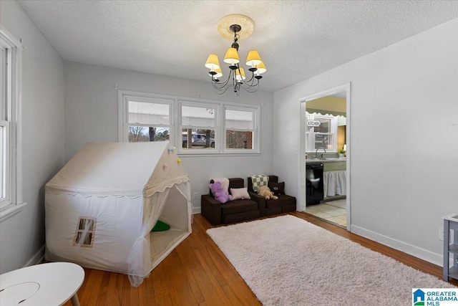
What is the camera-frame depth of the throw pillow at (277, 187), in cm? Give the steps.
Edges: (267, 186), (284, 186)
Actual size across the line of sight ≈ 38.1 cm
Size in pixels = 284 - 267 = 17 px
Focal length ≈ 200 px
Depth = focal length × actual size / size in pixels = 200 × 38.1 / 17 = 448.2 cm
